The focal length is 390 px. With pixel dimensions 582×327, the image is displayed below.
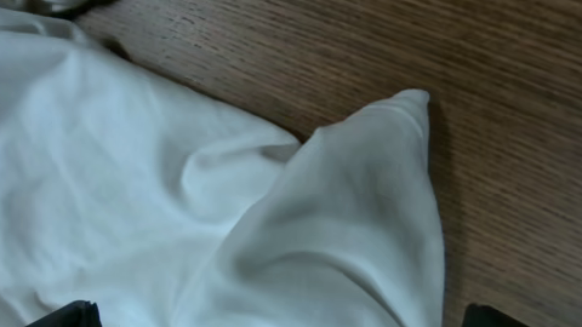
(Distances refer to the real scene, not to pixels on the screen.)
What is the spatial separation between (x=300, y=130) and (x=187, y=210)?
5.8 cm

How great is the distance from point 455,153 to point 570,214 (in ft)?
0.133

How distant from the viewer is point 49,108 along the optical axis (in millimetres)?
169

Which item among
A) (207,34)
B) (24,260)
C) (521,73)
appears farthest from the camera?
(24,260)

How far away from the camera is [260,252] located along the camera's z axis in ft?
0.453

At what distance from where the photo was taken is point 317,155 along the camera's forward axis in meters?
0.132

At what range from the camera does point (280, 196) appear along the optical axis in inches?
5.31

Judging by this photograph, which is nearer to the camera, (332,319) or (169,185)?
(332,319)

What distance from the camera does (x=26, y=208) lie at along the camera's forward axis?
7.12 inches

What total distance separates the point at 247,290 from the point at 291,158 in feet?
0.165

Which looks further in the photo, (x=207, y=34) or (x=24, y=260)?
(x=24, y=260)

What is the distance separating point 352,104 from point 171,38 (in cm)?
7.4

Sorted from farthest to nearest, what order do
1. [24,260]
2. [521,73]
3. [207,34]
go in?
[24,260]
[207,34]
[521,73]

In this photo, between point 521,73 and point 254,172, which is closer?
point 521,73

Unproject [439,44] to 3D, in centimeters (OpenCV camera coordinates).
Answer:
(4.8, -3.8, 12.9)

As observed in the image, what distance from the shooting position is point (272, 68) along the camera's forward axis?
0.143 meters

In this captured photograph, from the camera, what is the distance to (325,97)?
0.459ft

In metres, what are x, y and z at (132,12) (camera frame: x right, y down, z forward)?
(-0.062, -0.059, 0.153)

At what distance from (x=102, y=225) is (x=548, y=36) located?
0.182m

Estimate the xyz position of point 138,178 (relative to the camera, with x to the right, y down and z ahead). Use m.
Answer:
(-0.064, 0.006, 0.163)

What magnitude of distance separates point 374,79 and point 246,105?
0.047 m

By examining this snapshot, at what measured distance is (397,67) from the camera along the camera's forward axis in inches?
5.23

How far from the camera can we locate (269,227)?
136mm
